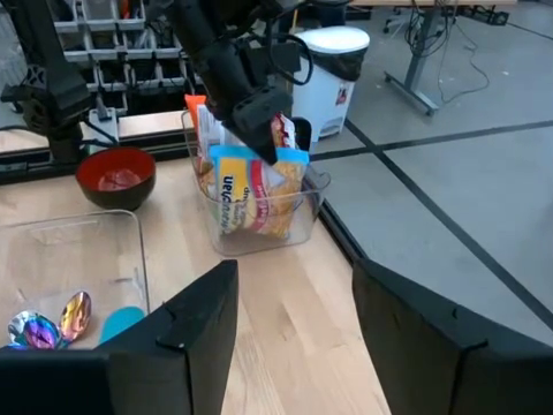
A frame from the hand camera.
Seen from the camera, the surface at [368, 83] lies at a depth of 311.5 cm.
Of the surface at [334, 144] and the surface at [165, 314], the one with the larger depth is the surface at [334, 144].
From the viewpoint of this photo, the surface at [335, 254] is 53.0 cm away.
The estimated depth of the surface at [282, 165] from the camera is 46.4 cm.
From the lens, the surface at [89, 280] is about 46.3 cm away.
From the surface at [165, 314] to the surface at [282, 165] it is 40.3 cm.
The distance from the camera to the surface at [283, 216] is 48.4 cm.
